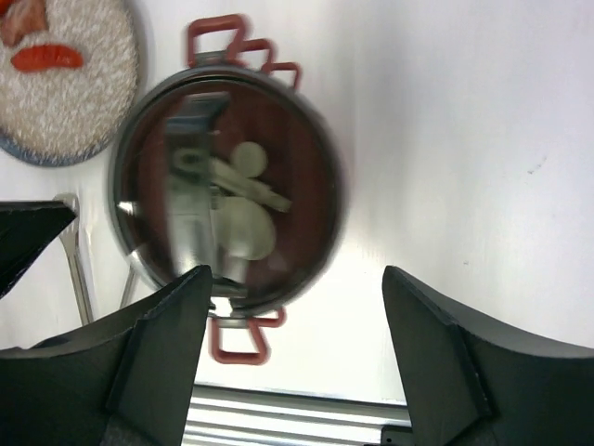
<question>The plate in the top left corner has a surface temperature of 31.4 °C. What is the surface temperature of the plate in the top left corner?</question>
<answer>The plate's surface temperature is 31.4 °C.</answer>
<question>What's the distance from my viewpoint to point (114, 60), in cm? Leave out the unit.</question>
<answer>44.9</answer>
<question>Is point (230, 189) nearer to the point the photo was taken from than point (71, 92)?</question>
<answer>yep</answer>
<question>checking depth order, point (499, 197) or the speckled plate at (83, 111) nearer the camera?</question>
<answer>point (499, 197)</answer>
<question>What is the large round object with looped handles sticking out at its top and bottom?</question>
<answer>A cooking pot</answer>
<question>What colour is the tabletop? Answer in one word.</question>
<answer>White</answer>
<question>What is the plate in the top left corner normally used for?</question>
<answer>It is normally used for serving or holding food.</answer>
